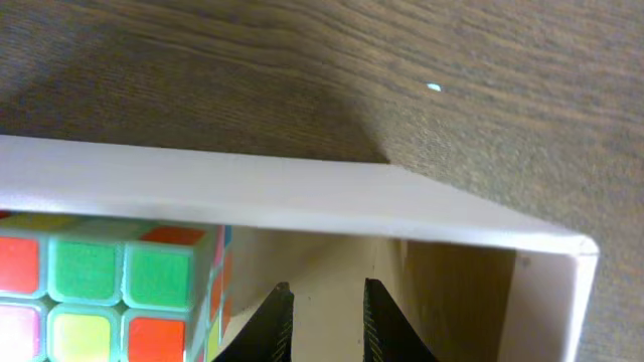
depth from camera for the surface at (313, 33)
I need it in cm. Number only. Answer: 13.6
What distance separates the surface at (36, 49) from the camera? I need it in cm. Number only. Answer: 13.1
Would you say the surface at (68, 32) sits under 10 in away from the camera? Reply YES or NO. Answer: YES
